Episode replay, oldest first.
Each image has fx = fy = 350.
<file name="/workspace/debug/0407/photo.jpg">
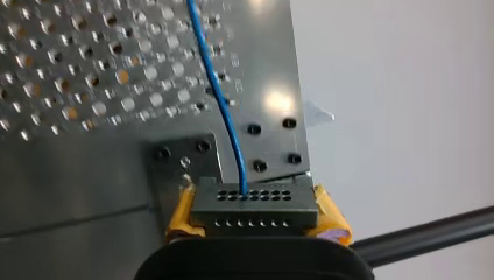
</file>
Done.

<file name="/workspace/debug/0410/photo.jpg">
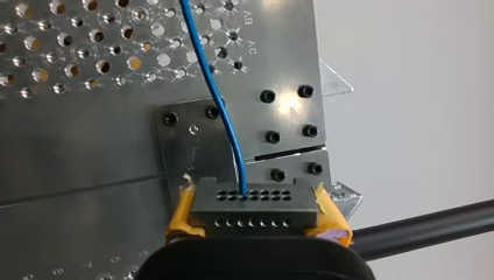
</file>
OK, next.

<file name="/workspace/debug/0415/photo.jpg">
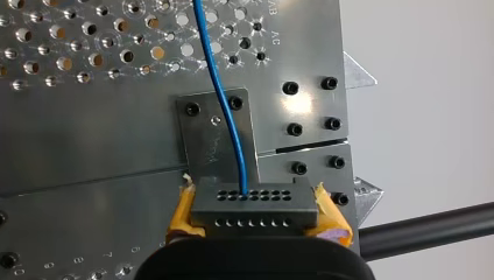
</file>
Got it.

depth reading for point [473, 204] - 35 cm
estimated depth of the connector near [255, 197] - 13 cm
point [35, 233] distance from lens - 24 cm
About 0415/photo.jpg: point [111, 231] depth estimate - 25 cm
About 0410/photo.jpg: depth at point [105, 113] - 24 cm
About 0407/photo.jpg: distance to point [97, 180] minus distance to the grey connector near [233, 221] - 14 cm
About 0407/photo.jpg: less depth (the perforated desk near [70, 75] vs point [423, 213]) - the perforated desk near [70, 75]
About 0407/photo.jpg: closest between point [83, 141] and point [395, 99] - point [83, 141]
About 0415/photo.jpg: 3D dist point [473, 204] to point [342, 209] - 16 cm
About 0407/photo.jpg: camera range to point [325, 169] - 33 cm
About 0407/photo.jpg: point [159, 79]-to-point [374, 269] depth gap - 10 cm
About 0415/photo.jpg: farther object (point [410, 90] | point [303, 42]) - point [410, 90]
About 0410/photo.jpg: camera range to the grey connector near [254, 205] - 12 cm
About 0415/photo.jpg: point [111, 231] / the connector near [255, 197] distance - 16 cm
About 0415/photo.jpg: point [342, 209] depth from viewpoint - 28 cm
